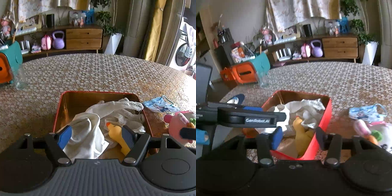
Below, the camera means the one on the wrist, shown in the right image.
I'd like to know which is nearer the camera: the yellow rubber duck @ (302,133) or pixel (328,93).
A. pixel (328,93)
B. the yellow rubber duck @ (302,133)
B

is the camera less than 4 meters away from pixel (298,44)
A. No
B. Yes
B

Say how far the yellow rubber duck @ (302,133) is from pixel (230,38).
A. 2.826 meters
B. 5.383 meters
A

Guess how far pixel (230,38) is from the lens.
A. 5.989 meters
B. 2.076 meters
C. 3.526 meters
B

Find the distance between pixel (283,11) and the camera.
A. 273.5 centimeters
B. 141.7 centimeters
B

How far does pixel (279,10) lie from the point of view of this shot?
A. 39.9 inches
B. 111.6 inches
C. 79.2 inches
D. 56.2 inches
D

